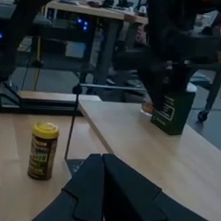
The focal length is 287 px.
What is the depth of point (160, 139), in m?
0.473
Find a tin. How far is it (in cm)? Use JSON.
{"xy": [169, 108], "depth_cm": 48.2}
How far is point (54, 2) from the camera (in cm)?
237.0
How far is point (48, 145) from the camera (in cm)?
52.2
